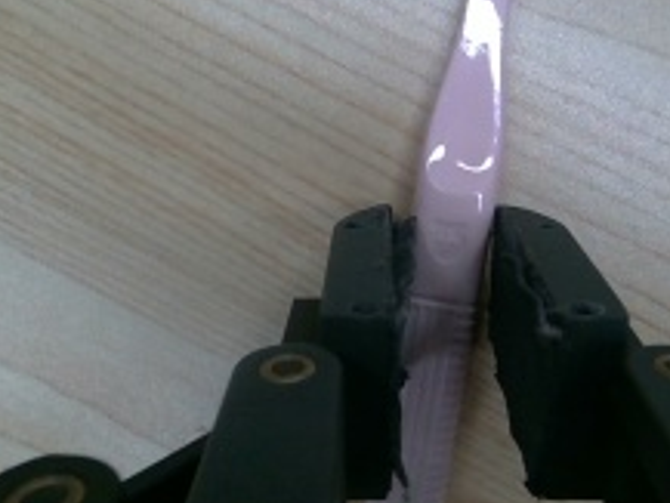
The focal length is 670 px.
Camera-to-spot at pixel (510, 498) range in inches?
5
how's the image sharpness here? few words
Soft, slightly blurry
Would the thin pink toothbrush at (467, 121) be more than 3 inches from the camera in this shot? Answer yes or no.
yes
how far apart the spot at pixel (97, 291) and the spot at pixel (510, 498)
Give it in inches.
3
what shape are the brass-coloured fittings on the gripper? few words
Round rings
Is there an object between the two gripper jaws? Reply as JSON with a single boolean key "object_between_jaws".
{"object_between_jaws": true}
